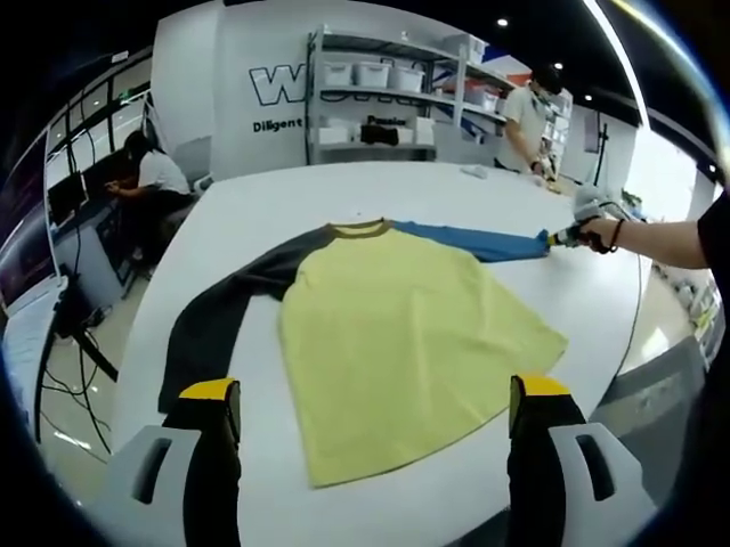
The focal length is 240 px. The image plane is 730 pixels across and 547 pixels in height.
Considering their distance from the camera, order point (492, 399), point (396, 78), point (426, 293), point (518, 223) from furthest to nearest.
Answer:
point (396, 78), point (518, 223), point (426, 293), point (492, 399)

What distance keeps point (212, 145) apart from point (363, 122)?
1.688m

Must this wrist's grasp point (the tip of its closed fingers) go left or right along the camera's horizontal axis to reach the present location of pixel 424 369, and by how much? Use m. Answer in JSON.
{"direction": "right", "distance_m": 0.062}

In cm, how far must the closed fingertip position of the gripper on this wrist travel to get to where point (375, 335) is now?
15.8

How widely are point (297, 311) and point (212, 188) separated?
82.8 cm

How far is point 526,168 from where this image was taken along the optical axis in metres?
1.361

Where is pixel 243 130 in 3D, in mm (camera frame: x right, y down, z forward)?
(-1306, -1478, 1921)

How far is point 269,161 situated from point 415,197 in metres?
2.193

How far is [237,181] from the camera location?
832 millimetres

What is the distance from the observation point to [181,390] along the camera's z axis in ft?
0.619

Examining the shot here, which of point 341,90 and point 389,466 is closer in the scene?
point 389,466

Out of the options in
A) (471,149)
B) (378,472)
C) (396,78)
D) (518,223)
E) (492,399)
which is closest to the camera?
(378,472)

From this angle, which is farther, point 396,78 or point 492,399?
point 396,78

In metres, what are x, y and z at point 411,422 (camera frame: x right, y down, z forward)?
(0.039, 0.141, 0.197)

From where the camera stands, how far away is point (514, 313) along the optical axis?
1.032 feet

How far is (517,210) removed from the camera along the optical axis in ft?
2.326

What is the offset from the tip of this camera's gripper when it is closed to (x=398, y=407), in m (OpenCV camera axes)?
(0.030, 0.080, 0.086)

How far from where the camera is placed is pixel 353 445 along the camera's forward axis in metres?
0.177

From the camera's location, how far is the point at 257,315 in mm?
300

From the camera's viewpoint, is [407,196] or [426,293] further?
[407,196]

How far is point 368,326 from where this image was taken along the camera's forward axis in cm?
29.2

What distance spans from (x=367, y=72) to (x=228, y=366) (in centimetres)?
230.1

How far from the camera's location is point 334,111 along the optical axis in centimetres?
219.8

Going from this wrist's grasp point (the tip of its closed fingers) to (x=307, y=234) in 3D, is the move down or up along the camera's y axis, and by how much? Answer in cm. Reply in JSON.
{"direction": "up", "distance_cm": 12.6}

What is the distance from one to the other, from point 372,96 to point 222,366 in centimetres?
294.1

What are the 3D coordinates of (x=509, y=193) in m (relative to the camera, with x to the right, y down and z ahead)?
(0.601, -0.350, 0.883)

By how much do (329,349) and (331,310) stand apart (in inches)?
2.33
